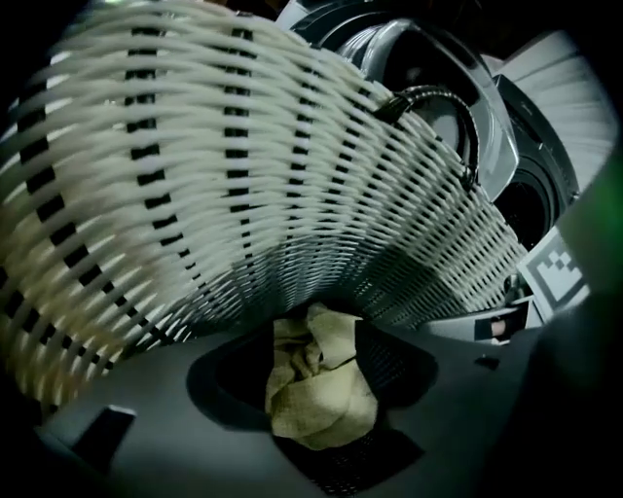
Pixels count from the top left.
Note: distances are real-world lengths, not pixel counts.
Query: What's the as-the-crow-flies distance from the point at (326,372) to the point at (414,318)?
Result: 17.9 cm
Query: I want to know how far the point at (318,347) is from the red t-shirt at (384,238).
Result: Red t-shirt not visible
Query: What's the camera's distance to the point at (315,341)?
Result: 17.1 cm
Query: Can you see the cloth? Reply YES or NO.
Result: YES
